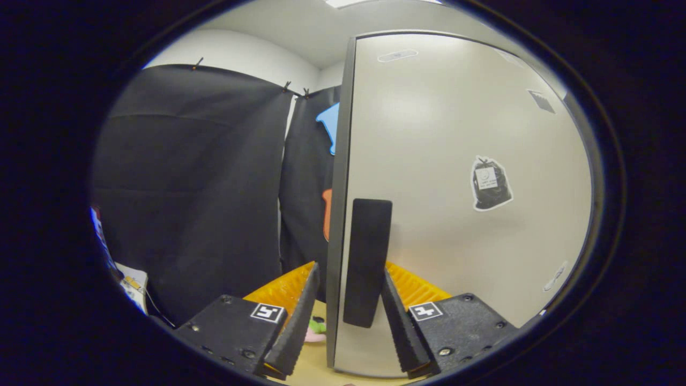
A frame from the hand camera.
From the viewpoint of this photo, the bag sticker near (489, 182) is 0.11 m away.
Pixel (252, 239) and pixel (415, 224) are 0.91 m apart.
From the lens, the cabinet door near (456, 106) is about 0.12 m away.
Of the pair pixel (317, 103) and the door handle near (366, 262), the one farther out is pixel (317, 103).
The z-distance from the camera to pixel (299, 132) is 1.02 m.
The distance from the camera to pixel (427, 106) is 0.13 m.
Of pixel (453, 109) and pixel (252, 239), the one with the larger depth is pixel (252, 239).
